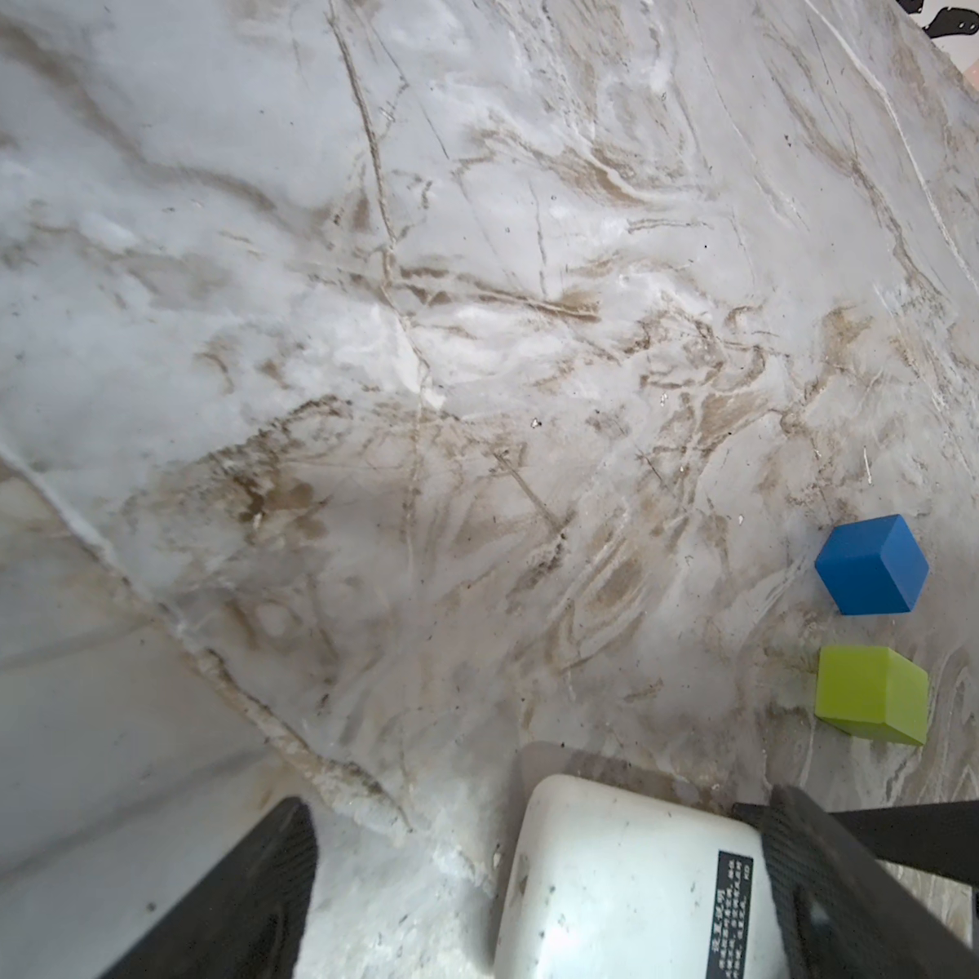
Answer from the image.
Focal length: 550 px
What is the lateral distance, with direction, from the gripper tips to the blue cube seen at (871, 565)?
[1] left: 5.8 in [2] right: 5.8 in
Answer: 2
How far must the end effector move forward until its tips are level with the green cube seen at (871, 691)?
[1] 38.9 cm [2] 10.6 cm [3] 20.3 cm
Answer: 2
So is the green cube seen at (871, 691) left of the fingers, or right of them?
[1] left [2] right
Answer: 2
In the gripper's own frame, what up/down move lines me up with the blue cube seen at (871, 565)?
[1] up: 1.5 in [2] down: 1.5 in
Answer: 2
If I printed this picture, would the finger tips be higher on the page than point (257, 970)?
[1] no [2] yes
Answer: 2
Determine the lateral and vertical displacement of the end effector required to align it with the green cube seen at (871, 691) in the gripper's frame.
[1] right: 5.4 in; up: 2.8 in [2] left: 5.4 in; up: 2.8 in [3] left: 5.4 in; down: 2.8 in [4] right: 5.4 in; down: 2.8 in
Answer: 4
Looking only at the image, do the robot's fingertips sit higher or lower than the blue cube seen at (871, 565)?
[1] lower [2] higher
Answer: 1
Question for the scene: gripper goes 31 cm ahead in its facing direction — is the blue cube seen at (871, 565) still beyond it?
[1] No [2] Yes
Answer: 1
